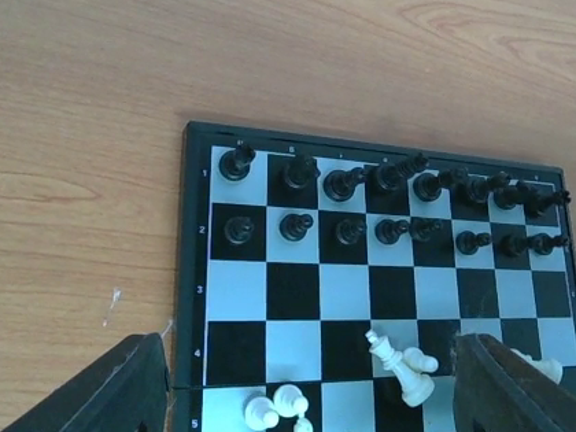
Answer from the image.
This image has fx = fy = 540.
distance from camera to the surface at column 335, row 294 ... 0.311 meters
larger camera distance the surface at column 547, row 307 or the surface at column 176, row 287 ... the surface at column 547, row 307
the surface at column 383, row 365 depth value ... 0.307 meters
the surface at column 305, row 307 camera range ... 0.303 meters
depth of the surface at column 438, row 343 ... 0.327 meters
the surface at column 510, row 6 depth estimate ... 0.435 meters
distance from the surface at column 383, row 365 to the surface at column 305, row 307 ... 0.055 meters
